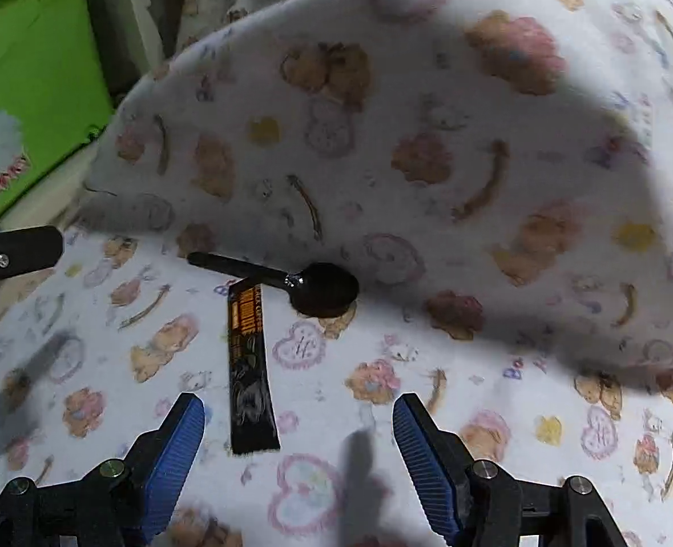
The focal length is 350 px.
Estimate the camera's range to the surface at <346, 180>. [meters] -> 0.155m
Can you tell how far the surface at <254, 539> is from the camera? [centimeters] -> 10.8cm
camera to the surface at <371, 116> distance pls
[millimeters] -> 129mm
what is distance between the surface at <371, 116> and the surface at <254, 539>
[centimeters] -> 17.6cm
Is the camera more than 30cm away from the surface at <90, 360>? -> No
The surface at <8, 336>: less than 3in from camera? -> No
